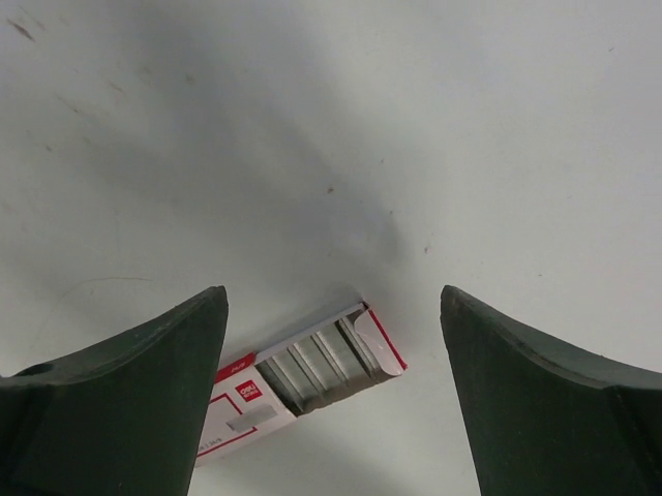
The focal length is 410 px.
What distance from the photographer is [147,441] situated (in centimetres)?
8.7

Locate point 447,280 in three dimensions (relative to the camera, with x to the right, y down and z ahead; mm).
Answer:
(50, 13, 181)

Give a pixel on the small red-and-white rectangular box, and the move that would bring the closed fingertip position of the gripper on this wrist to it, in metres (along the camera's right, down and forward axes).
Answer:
(300, 382), offset (-0.016, 0.046, 0.043)

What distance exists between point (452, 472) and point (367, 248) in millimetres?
142

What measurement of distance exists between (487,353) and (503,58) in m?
0.107

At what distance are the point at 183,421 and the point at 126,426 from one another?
3.1 cm

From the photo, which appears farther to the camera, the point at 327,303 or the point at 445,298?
the point at 327,303

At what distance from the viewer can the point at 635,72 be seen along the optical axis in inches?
5.81

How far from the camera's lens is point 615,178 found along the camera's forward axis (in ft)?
0.535

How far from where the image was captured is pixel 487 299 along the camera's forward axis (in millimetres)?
185

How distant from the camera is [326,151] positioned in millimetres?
158

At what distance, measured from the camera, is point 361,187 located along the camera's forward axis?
164 mm

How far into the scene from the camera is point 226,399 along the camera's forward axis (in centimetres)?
19.3

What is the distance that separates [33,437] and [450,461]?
0.213 meters

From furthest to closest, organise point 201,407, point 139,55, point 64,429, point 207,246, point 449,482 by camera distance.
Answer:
1. point 449,482
2. point 207,246
3. point 139,55
4. point 201,407
5. point 64,429

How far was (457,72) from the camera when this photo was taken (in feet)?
0.482

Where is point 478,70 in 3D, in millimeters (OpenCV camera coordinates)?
(52, -66, 147)

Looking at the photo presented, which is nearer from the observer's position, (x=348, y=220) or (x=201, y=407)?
(x=201, y=407)
